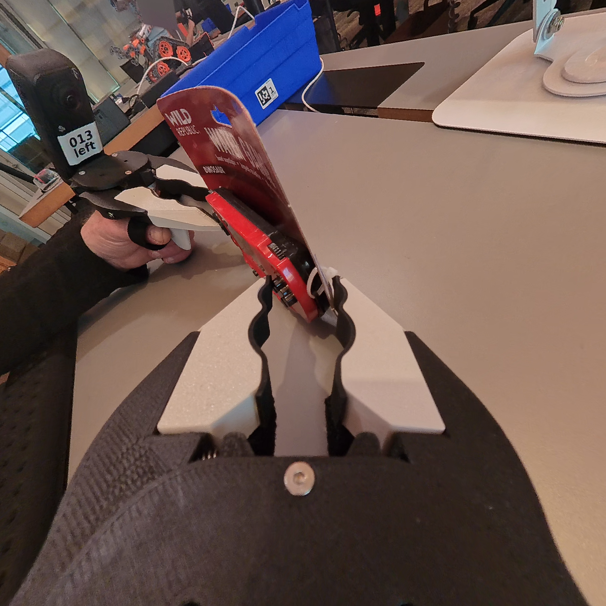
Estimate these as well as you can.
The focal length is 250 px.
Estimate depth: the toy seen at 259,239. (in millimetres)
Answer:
About 155 millimetres.
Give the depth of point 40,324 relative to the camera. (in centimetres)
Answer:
About 31.8 centimetres.
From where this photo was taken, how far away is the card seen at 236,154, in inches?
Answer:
About 6.1 inches.
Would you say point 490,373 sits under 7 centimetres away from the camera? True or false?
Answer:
False.
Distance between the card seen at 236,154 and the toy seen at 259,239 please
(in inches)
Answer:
About 2.1 inches.
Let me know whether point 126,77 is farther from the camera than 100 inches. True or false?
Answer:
True.
